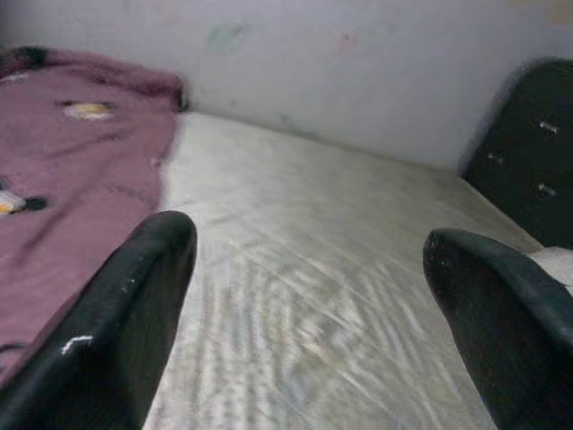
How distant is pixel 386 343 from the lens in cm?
61.0

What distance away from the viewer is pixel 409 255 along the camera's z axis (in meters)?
0.89

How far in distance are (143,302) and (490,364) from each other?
70mm

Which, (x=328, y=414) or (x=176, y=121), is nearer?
(x=328, y=414)

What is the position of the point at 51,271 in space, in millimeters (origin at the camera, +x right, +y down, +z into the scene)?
(-326, 79, 493)

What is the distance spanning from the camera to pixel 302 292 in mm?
658

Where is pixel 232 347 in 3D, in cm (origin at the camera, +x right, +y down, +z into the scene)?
(-8.1, 19.0, 51.5)

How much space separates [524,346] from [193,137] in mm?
1120

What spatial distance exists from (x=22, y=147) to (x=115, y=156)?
0.17m

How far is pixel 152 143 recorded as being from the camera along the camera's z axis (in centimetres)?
92.4

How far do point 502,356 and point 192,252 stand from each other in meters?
0.08

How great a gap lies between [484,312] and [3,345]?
1.624 feet

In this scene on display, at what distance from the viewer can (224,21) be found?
1196 mm

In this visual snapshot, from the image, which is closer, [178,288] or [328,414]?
[178,288]

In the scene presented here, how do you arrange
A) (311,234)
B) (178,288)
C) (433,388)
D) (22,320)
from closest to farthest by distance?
(178,288), (22,320), (433,388), (311,234)

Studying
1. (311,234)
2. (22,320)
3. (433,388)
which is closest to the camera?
(22,320)

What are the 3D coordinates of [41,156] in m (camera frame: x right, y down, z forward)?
(-0.508, -0.119, 0.738)

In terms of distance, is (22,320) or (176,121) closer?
(22,320)

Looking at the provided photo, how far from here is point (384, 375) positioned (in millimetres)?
552

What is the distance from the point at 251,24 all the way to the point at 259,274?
0.93 metres

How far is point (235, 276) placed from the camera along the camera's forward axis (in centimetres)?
64.1

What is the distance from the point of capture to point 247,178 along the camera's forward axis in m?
0.98

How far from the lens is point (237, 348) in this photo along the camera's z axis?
1.692 ft
